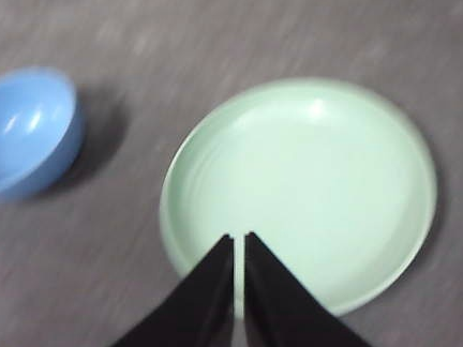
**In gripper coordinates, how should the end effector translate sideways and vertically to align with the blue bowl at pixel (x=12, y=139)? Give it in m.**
0.222 left and 0.107 down

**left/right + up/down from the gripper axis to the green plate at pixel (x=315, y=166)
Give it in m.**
0.063 right and 0.094 down

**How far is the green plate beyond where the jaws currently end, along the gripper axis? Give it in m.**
0.249

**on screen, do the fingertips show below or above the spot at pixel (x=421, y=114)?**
below

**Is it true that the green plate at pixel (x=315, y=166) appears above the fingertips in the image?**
yes

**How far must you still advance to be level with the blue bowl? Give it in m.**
0.340

